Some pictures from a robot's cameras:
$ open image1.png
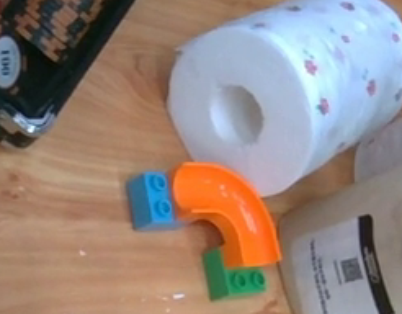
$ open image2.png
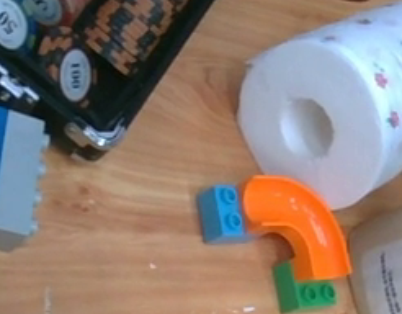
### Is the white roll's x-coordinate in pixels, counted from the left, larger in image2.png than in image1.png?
yes

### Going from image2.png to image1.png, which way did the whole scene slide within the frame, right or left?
left

